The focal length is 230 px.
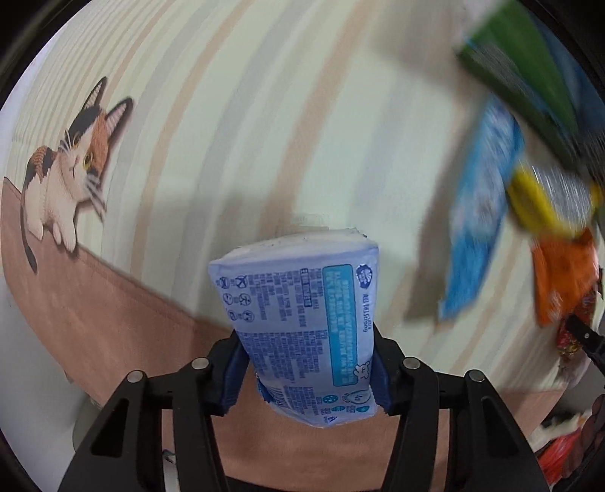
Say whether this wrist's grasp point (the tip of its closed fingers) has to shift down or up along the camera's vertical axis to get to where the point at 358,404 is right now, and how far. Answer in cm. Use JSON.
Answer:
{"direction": "down", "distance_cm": 3.7}

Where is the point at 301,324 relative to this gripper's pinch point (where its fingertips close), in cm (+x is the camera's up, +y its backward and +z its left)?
(1.1, 5.2, 0.1)

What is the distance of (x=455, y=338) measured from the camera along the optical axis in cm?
15.3

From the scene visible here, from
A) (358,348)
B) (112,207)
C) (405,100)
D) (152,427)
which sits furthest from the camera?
(112,207)

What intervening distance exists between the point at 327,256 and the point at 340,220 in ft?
0.242

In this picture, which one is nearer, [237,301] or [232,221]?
[237,301]

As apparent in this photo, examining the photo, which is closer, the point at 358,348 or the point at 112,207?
the point at 358,348

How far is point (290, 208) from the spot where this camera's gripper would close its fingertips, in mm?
65

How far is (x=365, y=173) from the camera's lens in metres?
0.132

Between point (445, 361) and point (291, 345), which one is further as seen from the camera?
point (445, 361)

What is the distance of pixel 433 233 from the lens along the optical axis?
137mm

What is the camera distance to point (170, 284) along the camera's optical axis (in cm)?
15.3

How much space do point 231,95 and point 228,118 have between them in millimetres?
18

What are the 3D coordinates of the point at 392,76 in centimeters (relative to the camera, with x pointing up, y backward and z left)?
(12.3, -11.4, -6.0)

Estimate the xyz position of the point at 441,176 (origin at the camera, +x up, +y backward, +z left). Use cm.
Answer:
(5.3, -12.8, -9.1)

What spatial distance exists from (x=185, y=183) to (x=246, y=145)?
0.049 metres

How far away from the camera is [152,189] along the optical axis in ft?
0.455

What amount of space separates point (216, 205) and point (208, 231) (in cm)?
1.8

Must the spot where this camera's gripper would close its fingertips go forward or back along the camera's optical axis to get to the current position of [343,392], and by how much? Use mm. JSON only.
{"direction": "back", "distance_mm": 40}

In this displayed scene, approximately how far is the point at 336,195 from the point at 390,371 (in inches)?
4.00

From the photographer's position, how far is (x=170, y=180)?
137mm

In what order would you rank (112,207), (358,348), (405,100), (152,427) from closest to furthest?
(152,427), (358,348), (405,100), (112,207)

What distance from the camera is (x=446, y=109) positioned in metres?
0.116

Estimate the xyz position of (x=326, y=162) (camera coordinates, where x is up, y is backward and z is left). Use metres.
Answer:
(0.056, -0.131, -0.013)

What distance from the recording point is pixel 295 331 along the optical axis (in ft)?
0.260

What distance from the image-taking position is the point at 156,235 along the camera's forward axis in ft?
0.478

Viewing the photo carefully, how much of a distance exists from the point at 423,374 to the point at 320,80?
6.54 inches
